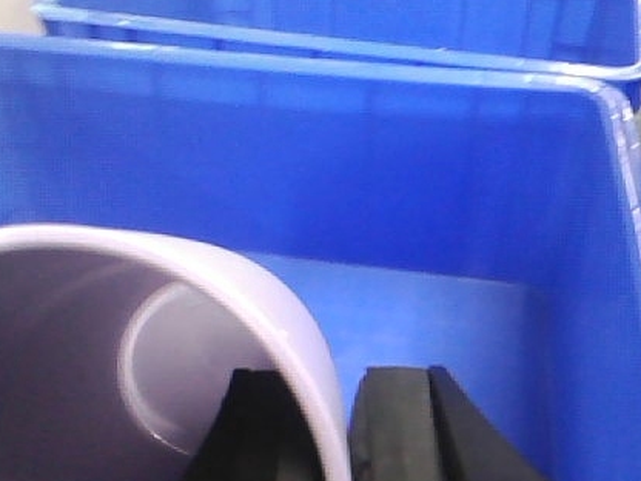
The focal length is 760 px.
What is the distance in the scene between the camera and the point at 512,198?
1.578ft

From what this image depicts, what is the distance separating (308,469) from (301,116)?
0.390 m

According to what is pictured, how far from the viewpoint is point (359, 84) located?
450mm

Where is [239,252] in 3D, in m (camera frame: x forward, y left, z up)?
(0.555, 0.059, -0.008)

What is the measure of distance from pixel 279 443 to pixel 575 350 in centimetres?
33.6

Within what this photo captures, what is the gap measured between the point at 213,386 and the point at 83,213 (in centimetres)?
39.6

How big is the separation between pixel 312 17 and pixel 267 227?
13.46 inches

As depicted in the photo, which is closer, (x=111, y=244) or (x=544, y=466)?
(x=111, y=244)

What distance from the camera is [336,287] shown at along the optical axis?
0.531 meters

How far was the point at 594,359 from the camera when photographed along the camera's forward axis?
0.363m

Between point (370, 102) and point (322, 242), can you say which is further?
point (322, 242)

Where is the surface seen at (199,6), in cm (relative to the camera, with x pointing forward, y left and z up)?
(75.9, 12.1, 23.4)

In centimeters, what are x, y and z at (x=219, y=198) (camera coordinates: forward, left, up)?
(52.9, 7.0, 3.0)

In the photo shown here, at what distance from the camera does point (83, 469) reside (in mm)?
164

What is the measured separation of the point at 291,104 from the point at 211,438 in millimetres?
382

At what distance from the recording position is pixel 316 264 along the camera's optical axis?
0.547 m

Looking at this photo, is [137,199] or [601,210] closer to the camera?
[601,210]

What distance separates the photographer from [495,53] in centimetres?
76.6

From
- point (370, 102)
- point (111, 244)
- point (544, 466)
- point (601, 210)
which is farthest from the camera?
point (370, 102)

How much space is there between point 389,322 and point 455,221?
80 millimetres

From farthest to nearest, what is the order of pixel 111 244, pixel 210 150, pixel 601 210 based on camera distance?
pixel 210 150 > pixel 601 210 > pixel 111 244

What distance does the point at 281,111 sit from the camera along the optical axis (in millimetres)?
473

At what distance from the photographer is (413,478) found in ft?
0.287
